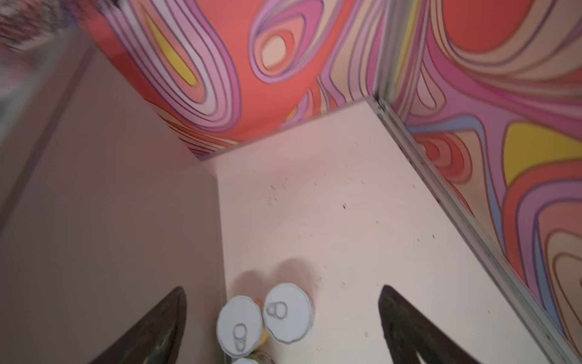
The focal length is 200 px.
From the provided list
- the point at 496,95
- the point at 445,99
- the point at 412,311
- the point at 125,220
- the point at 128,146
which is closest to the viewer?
the point at 412,311

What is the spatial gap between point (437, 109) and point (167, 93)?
1.930 ft

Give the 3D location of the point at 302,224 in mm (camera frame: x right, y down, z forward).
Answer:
(50, 85, 432)

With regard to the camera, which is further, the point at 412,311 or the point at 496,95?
the point at 496,95

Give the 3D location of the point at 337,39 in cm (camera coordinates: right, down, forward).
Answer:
(13.1, -29.7, 45.6)

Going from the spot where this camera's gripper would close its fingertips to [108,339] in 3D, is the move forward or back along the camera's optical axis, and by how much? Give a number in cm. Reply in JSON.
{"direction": "forward", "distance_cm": 9.2}

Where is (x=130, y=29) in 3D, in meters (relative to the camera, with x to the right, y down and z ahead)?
(-0.271, -0.261, 0.374)

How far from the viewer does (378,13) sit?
429 mm

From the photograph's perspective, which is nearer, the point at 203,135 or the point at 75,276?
the point at 75,276

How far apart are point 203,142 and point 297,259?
0.407 meters

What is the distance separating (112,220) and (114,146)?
0.283ft

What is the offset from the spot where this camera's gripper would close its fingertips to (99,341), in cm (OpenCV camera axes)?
(-15.6, 8.1, 8.4)

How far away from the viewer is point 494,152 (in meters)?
0.323

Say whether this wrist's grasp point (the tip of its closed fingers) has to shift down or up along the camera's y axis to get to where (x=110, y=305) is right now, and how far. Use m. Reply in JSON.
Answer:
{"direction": "down", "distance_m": 0.061}

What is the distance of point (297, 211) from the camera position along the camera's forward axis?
1.470 feet

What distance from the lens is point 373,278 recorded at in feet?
1.163

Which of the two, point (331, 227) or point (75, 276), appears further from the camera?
point (331, 227)

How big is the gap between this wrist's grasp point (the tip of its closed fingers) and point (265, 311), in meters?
0.261

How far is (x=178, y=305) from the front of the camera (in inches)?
3.39

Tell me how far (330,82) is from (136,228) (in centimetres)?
51.5

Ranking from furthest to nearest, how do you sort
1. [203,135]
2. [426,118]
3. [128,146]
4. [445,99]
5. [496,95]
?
1. [203,135]
2. [426,118]
3. [445,99]
4. [496,95]
5. [128,146]

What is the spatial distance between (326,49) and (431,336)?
1.723 ft

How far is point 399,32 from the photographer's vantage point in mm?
439

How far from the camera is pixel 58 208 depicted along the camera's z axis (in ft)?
0.570

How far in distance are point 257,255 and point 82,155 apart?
314 millimetres

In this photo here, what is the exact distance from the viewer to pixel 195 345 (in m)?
0.294

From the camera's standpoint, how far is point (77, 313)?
0.167 m
